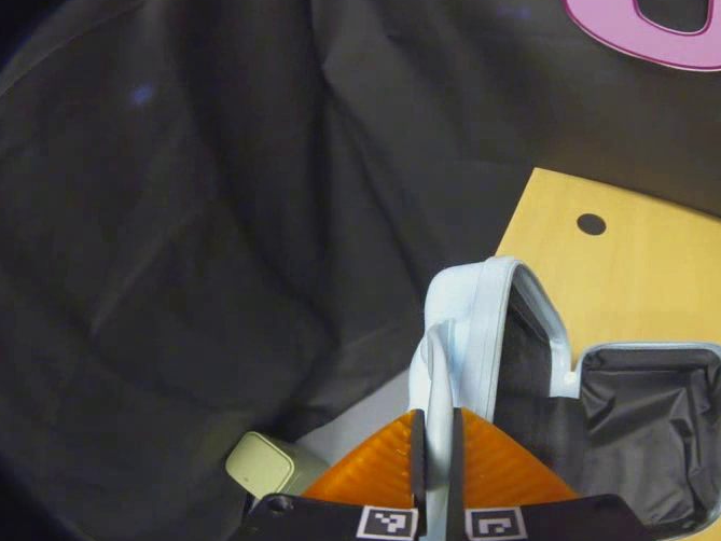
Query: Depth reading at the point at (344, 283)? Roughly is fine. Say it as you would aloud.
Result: Eight hundred ninety-six millimetres.
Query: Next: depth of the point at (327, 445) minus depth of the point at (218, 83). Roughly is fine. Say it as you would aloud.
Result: Five hundred seventy-three millimetres.
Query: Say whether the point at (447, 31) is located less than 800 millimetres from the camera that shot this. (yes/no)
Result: Yes.
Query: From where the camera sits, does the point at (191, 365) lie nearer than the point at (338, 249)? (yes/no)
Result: Yes.
